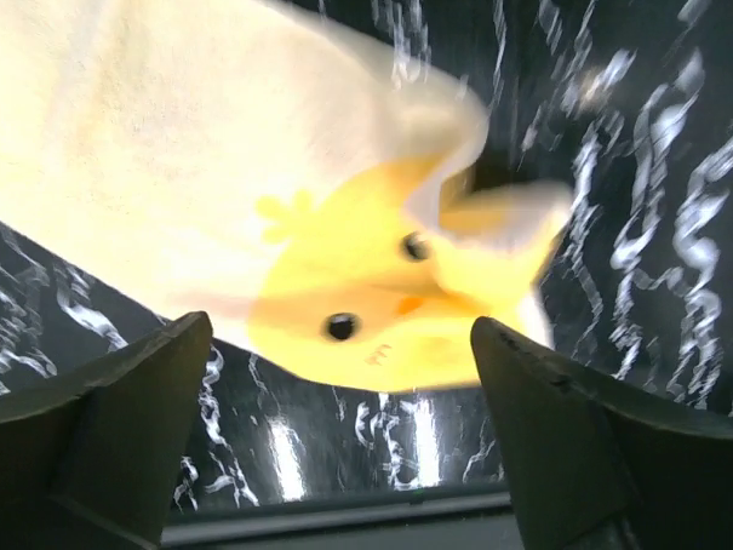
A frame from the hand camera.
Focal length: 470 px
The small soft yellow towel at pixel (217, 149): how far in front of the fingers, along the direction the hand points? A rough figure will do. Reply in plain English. To be level with the small soft yellow towel at pixel (217, 149), the gripper must still advance 0.13 m.
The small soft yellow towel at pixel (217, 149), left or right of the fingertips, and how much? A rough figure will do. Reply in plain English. Measured sideways from the fingers, the position of the small soft yellow towel at pixel (217, 149) is 0.07 m left.
